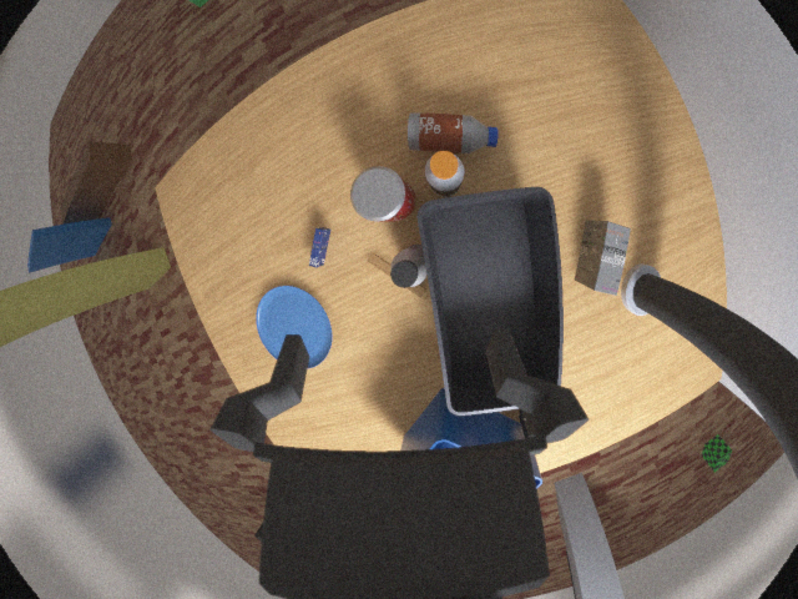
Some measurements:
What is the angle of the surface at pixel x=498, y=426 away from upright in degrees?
Roughly 0 degrees.
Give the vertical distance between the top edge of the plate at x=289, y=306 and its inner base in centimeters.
Roughly 0.9 centimetres.
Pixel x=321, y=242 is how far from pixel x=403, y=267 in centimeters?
Roughly 18.4 centimetres.
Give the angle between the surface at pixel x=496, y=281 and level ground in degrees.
Roughly 0 degrees.
